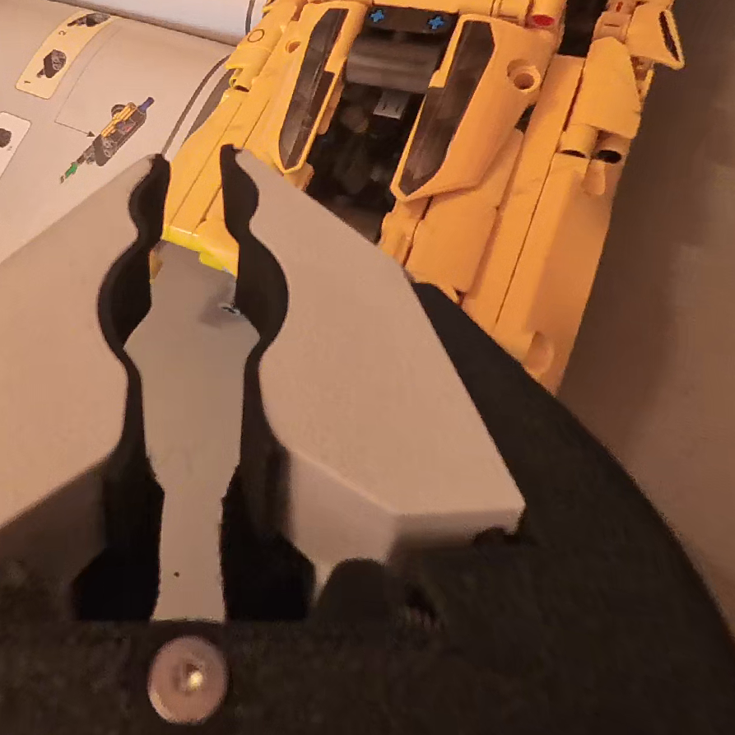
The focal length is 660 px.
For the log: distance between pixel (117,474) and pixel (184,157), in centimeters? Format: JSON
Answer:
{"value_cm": 14.1}
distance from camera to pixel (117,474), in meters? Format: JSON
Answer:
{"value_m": 0.070}
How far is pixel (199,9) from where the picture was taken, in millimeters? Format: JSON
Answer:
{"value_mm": 242}
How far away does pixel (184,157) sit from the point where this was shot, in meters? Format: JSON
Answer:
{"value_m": 0.186}
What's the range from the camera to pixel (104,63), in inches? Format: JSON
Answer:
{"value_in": 9.3}
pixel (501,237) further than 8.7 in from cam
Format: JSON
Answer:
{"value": false}
